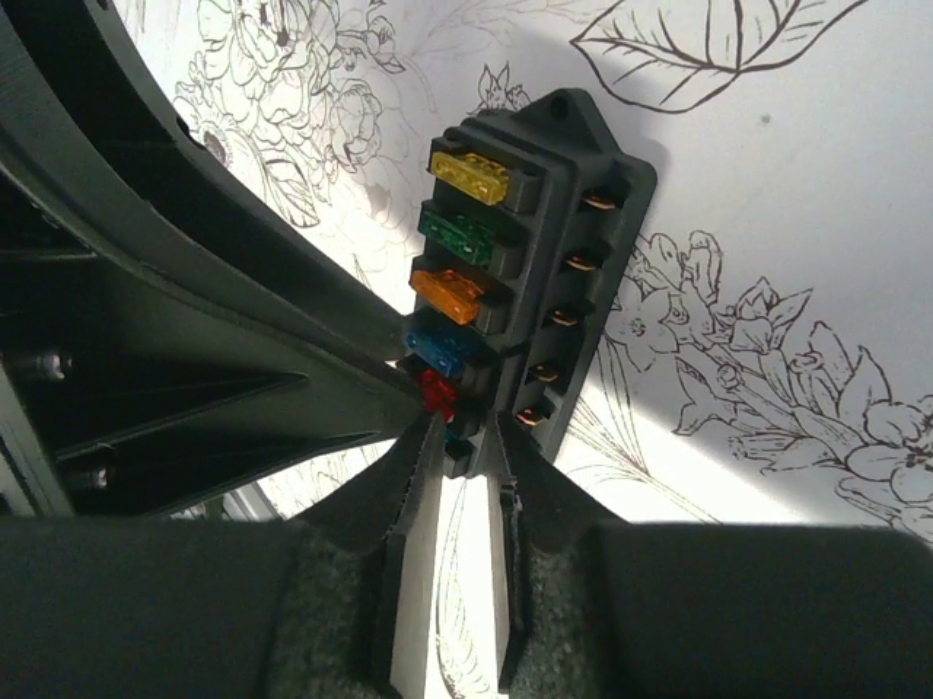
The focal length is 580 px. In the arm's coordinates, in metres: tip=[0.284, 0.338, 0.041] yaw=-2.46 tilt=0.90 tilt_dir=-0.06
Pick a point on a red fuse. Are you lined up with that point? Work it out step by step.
Red fuse: at (439, 393)
Where the gripper would land, going straight down: (458, 418)
Offset right in the image ≈ -0.005 m
Offset up in the image ≈ 0.007 m
Image right, in the arm's axes = (cos(yaw), sin(yaw)) = (cos(-2.46), sin(-2.46)) = (-0.777, -0.630)
Image up, in the arm's axes = (-sin(yaw), cos(yaw)) = (0.630, -0.777)
Move = offset right * image right + offset up * image up = -0.005 * (-0.777, -0.630) + 0.007 * (0.630, -0.777) = (0.008, -0.002) m
Target = tip + move = (0.284, 0.338) + (0.008, -0.002) = (0.292, 0.336) m
Distance to move = sqrt(0.008^2 + (-0.002)^2) = 0.008 m
Lined up (within 0.02 m)? 0.008 < 0.02, so yes
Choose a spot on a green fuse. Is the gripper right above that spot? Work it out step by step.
Green fuse: at (468, 239)
Where the gripper would land, going straight down: (458, 418)
Offset right in the image ≈ 0.009 m
Offset up in the image ≈ 0.048 m
Image right, in the arm's axes = (cos(yaw), sin(yaw)) = (cos(-2.46), sin(-2.46)) = (-0.777, -0.630)
Image up, in the arm's axes = (-sin(yaw), cos(yaw)) = (0.630, -0.777)
Move = offset right * image right + offset up * image up = 0.009 * (-0.777, -0.630) + 0.048 * (0.630, -0.777) = (0.023, -0.043) m
Target = tip + move = (0.284, 0.338) + (0.023, -0.043) = (0.307, 0.295) m
Distance to move = sqrt(0.023^2 + (-0.043)^2) = 0.049 m
Lined up (within 0.02 m)? 0.049 >= 0.02, so no
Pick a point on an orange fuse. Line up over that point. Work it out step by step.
Orange fuse: at (448, 291)
Where the gripper would land, going straight down: (458, 418)
Offset right in the image ≈ 0.003 m
Offset up in the image ≈ 0.035 m
Image right, in the arm's axes = (cos(yaw), sin(yaw)) = (cos(-2.46), sin(-2.46)) = (-0.777, -0.630)
Image up, in the arm's axes = (-sin(yaw), cos(yaw)) = (0.630, -0.777)
Move = offset right * image right + offset up * image up = 0.003 * (-0.777, -0.630) + 0.035 * (0.630, -0.777) = (0.020, -0.029) m
Target = tip + move = (0.284, 0.338) + (0.020, -0.029) = (0.304, 0.309) m
Distance to move = sqrt(0.020^2 + (-0.029)^2) = 0.035 m
Already lined up (within 0.02 m)? 0.035 >= 0.02, so no
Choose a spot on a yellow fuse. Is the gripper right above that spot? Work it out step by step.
Yellow fuse: at (471, 174)
Where the gripper would land, going straight down: (458, 418)
Offset right in the image ≈ 0.011 m
Offset up in the image ≈ 0.062 m
Image right, in the arm's axes = (cos(yaw), sin(yaw)) = (cos(-2.46), sin(-2.46)) = (-0.777, -0.630)
Image up, in the arm's axes = (-sin(yaw), cos(yaw)) = (0.630, -0.777)
Move = offset right * image right + offset up * image up = 0.011 * (-0.777, -0.630) + 0.062 * (0.630, -0.777) = (0.031, -0.055) m
Target = tip + move = (0.284, 0.338) + (0.031, -0.055) = (0.315, 0.283) m
Distance to move = sqrt(0.031^2 + (-0.055)^2) = 0.063 m
Lined up (within 0.02 m)? 0.063 >= 0.02, so no
